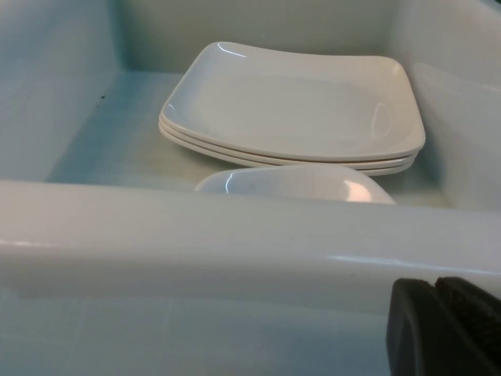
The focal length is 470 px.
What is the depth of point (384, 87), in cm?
49.7
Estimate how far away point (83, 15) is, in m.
0.470
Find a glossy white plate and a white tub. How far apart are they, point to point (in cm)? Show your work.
Glossy white plate: at (266, 102), depth ≈ 47.1 cm
White tub: at (83, 277), depth ≈ 13.1 cm
Gap in the image plane ≈ 13.2 cm
Depth gap = 47.1 − 13.1 = 34.0 cm
Total distance = √(gap in the image plane² + depth gap²) = √(13.2² + 34.0²) = 36.5 cm
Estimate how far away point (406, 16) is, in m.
0.523
